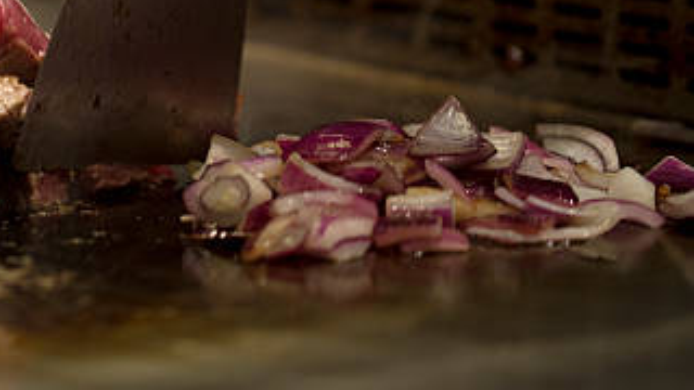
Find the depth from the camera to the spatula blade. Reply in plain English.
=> About 105.8 cm.
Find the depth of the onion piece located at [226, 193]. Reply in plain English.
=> About 102.3 cm.
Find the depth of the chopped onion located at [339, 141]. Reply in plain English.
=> About 104.9 cm.
